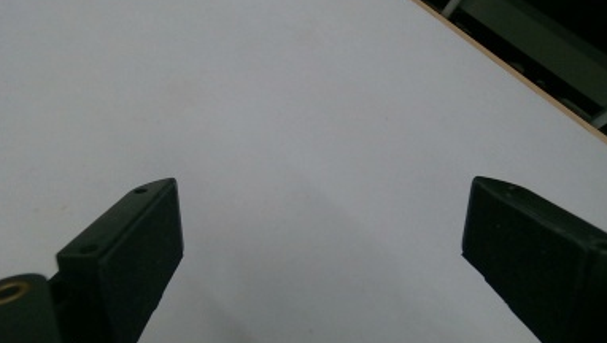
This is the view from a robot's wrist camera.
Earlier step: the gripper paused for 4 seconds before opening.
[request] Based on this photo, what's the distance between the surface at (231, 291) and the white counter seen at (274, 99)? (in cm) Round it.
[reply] 13
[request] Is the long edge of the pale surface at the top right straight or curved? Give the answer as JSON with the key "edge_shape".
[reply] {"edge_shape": "straight"}
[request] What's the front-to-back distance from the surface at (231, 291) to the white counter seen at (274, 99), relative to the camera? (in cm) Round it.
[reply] 8
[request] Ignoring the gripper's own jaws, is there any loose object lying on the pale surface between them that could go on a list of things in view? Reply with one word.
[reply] No
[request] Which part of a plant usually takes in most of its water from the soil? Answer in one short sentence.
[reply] The roots usually take in most of a plant's water.
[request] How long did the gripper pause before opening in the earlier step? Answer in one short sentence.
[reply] The gripper paused for 4 seconds before opening.
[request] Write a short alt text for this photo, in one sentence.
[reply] Two dark gripper jaws are held open above a bare, pale surface.
